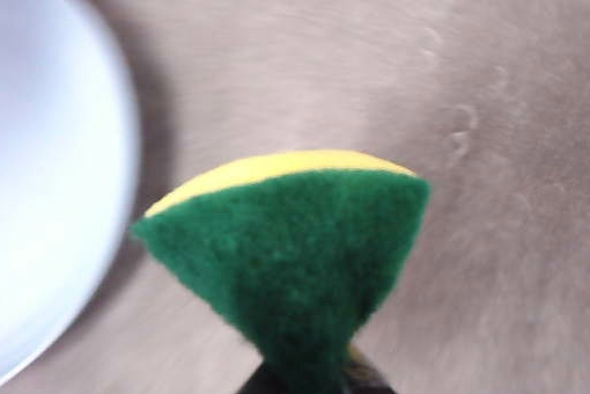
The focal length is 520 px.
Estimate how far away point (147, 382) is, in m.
0.227
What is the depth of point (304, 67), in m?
0.239
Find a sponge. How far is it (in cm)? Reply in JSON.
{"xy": [293, 241], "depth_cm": 8.9}
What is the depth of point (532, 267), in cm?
22.3
